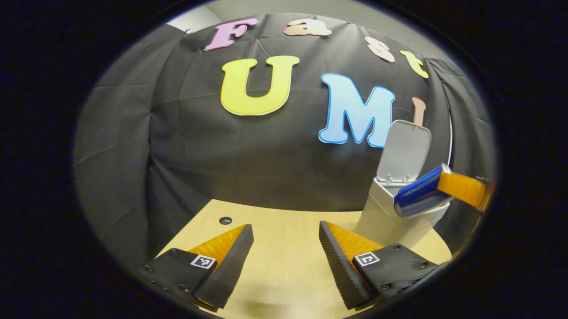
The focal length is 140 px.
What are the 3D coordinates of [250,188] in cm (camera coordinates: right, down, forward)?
(-14.9, 12.6, 61.9)

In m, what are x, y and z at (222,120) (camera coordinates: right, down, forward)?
(-0.261, -0.210, 0.538)

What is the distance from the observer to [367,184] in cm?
57.0

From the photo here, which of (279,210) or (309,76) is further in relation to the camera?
(279,210)

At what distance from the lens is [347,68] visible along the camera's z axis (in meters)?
0.44

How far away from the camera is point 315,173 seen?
56.9 cm

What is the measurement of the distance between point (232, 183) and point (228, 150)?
0.559ft

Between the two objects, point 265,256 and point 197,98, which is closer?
point 265,256

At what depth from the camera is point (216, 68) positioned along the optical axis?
1.562ft

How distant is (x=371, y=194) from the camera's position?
358 millimetres

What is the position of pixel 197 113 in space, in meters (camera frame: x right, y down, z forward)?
(-0.400, -0.270, 0.532)

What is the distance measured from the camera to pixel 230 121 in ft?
1.76

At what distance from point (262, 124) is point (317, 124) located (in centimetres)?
21.5

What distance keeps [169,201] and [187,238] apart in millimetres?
499

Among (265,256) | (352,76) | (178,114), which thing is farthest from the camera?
(178,114)

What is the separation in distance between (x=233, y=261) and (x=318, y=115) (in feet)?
1.81

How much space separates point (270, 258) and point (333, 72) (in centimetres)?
83.0

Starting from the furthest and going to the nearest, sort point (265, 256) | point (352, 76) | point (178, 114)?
point (178, 114)
point (352, 76)
point (265, 256)

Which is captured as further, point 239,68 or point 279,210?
point 279,210

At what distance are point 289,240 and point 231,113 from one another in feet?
2.02

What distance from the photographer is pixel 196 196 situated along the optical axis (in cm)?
65.9

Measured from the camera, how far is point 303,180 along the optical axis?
0.58 m

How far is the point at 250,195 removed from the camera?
24.82 inches
